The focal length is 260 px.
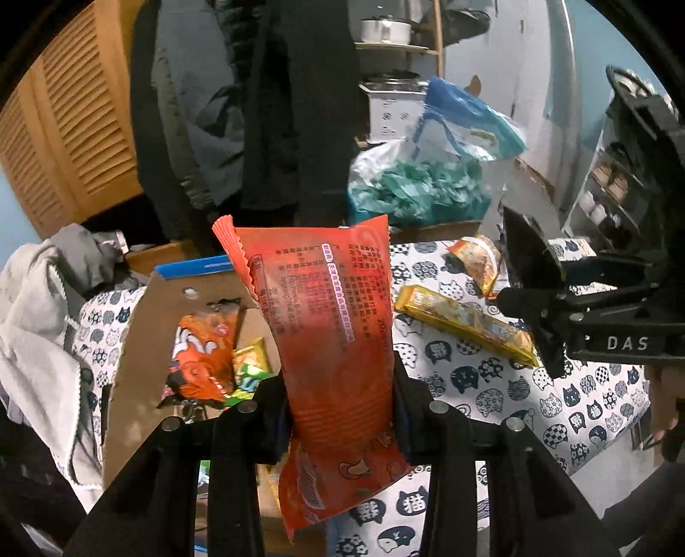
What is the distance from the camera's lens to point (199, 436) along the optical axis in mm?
66

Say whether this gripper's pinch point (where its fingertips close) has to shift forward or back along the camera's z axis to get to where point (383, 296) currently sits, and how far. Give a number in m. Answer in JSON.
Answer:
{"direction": "back", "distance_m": 0.032}

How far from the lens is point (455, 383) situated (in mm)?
290

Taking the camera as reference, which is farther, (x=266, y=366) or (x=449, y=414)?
(x=266, y=366)

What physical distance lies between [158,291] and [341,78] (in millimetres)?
441

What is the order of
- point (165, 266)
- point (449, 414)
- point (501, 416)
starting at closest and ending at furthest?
1. point (449, 414)
2. point (501, 416)
3. point (165, 266)

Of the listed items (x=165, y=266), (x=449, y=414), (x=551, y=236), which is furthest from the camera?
(x=551, y=236)

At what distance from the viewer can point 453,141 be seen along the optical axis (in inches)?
16.39

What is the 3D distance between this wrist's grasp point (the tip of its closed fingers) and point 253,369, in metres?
0.18

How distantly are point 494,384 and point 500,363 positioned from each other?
3.4 cm

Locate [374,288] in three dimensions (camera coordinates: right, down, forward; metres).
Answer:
(0.012, 0.000, 0.097)

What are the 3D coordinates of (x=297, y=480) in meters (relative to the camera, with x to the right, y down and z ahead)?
(-0.017, 0.075, 0.082)

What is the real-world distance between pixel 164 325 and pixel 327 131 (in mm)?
397

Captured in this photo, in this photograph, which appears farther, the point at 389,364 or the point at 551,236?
the point at 551,236

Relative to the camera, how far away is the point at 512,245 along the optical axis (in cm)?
11.7

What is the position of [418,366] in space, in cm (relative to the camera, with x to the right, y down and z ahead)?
(9.5, 9.5, 30.3)

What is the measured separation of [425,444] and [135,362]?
1.001 feet

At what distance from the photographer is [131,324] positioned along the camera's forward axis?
9.07 inches

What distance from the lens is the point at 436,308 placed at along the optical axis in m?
0.32

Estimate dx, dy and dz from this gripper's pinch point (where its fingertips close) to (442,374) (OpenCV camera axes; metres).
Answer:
(0.127, 0.072, 0.167)

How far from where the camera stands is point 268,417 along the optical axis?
0.243 feet

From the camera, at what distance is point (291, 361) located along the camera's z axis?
3.16 inches

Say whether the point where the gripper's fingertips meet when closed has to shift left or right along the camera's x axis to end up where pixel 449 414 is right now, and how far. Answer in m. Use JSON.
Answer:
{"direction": "right", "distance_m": 0.035}

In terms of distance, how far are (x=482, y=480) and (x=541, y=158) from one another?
6.116ft

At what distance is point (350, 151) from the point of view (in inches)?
17.12

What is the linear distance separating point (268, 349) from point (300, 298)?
10.40 inches

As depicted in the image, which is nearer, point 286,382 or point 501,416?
point 286,382
